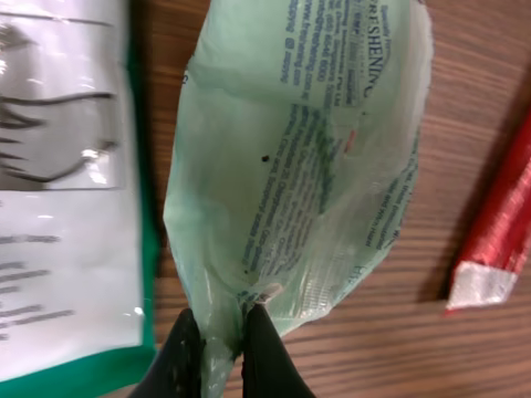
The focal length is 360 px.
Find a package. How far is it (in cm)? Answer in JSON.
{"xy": [305, 87], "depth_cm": 8.7}
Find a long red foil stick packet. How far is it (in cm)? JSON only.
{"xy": [500, 241], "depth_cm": 16.1}
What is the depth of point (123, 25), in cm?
9.0
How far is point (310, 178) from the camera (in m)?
0.089
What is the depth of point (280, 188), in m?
0.088
